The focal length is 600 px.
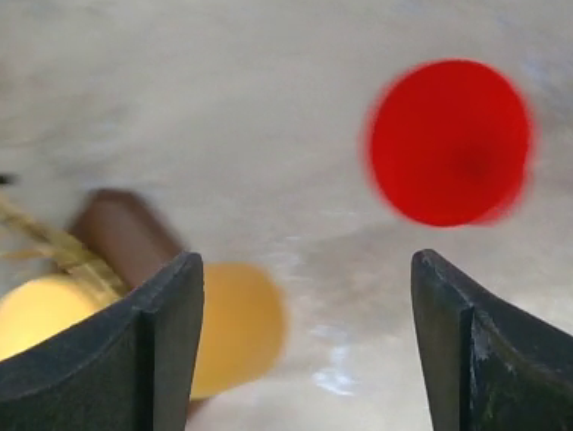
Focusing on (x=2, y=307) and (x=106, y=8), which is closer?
(x=2, y=307)

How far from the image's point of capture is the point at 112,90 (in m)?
0.578

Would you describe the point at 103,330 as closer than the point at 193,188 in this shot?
Yes

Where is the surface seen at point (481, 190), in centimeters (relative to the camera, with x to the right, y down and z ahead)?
(9.4, -1.2, 28.3)

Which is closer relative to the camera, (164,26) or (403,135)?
(403,135)

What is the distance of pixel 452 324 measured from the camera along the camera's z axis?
10.5 cm

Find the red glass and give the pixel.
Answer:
[449, 143]

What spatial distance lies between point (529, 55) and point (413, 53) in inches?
3.42

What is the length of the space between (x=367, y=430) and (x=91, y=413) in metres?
0.421

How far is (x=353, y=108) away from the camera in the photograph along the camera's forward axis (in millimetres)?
477

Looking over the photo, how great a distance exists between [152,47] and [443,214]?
0.378 m

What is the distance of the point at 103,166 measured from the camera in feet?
1.897

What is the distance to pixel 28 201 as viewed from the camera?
616 mm

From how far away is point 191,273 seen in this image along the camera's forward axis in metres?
0.134

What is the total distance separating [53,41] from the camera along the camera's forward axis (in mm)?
612

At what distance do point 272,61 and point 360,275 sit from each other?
19.7cm

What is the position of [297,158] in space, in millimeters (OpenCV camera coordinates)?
(10, -48, 495)

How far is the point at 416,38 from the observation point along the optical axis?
0.458 m
